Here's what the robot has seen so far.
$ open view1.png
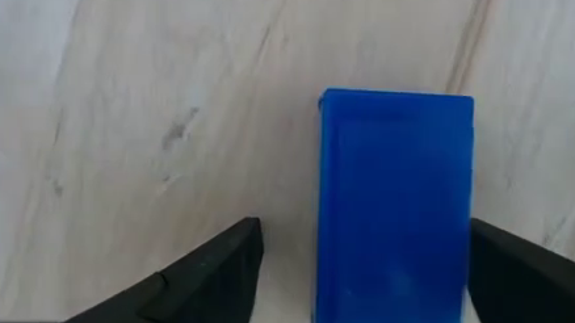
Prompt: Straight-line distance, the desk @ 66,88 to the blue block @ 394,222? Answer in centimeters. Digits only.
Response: 8.4

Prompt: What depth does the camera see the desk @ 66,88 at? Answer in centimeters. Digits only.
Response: 10.6

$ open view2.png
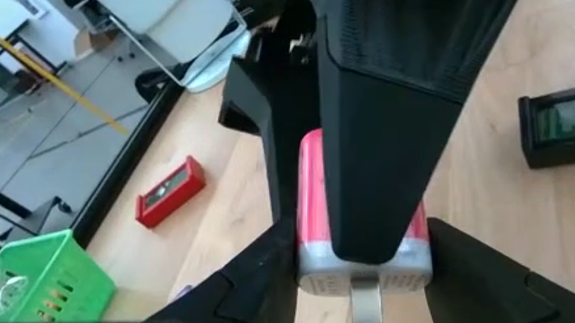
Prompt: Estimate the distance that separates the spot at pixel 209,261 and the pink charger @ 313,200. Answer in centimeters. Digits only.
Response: 21.0

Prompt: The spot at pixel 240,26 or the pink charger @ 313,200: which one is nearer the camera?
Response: pink charger @ 313,200

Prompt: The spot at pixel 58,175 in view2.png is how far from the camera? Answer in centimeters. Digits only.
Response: 359.4

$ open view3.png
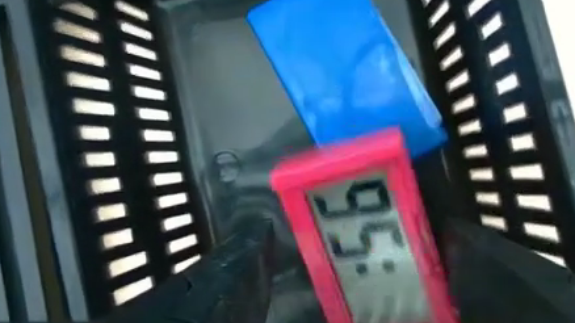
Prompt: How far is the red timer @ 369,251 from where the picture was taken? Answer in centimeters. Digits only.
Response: 10.3

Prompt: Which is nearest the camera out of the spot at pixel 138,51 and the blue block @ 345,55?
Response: blue block @ 345,55

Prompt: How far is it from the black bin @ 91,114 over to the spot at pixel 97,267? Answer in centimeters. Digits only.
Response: 3.8

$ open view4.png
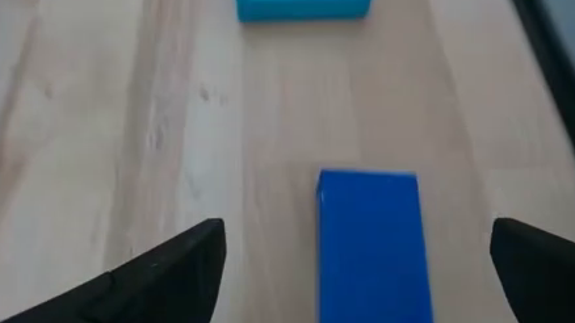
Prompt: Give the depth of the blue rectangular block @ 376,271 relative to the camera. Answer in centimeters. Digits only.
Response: 13.0

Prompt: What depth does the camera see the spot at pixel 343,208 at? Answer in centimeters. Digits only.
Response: 14.0

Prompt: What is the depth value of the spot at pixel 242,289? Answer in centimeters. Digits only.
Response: 14.1

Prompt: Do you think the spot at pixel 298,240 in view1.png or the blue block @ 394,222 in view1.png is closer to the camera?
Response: blue block @ 394,222 in view1.png

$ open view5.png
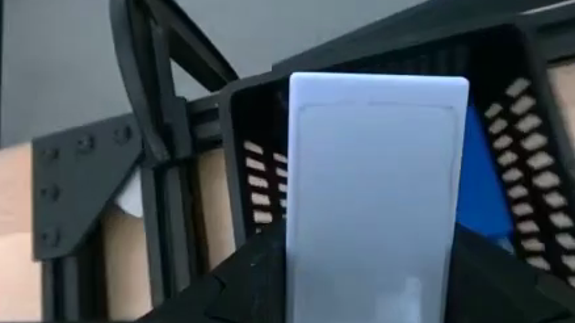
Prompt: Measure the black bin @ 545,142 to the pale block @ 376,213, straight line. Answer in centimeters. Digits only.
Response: 7.6

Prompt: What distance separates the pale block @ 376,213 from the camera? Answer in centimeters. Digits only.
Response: 8.5

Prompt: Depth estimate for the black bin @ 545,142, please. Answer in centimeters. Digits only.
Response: 12.6

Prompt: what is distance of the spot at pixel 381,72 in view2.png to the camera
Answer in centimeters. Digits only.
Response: 7.9

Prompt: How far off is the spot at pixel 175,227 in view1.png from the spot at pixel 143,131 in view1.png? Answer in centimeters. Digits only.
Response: 2.5

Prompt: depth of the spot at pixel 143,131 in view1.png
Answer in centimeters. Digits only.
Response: 10.7

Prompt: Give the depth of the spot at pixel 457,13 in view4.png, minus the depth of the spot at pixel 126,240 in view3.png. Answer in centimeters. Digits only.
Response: 8.4

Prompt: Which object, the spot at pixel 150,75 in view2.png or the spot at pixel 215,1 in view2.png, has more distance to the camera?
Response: spot at pixel 150,75 in view2.png

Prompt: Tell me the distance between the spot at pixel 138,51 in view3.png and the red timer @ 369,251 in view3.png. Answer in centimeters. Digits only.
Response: 9.8

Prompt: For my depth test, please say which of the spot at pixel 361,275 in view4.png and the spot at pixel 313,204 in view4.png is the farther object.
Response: spot at pixel 313,204 in view4.png

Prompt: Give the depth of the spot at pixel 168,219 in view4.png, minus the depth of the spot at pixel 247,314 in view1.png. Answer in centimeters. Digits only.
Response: 5.8

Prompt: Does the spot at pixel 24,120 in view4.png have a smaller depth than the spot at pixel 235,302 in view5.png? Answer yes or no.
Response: no

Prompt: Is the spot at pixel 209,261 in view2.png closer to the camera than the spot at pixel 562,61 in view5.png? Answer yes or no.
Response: no

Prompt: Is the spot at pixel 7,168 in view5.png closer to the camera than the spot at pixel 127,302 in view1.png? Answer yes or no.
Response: no

